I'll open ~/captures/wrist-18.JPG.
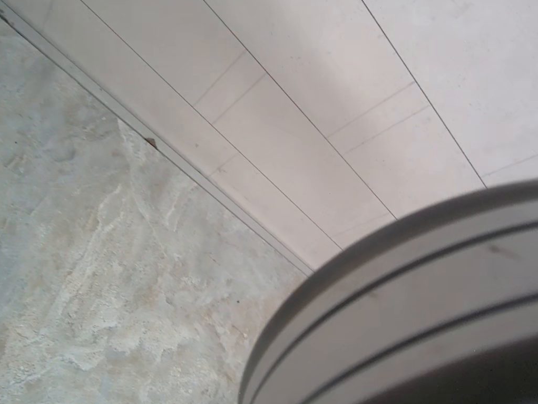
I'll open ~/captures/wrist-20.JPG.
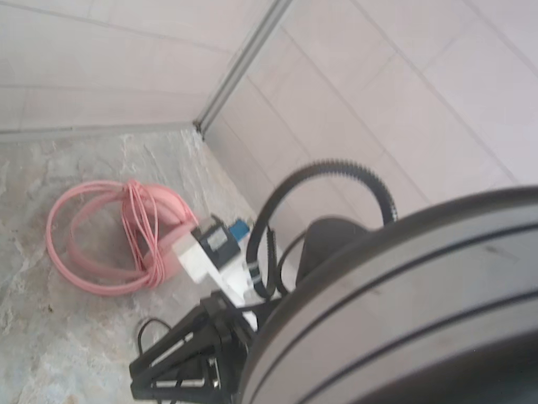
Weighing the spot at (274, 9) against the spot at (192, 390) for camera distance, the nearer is the spot at (192, 390).
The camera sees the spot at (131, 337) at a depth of 494 millimeters.
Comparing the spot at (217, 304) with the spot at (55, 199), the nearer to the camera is the spot at (217, 304).
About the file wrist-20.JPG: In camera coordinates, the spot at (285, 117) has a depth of 871 millimeters.
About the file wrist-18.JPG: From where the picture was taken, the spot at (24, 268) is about 356 millimeters away.
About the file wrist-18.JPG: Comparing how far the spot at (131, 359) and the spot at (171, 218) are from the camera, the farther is the spot at (171, 218).
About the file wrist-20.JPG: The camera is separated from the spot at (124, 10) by 571 millimeters.
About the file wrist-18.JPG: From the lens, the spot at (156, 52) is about 481 millimeters away.
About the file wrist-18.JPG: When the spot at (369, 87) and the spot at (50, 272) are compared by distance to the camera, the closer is the spot at (50, 272).
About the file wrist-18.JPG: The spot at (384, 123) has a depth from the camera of 493 millimeters.
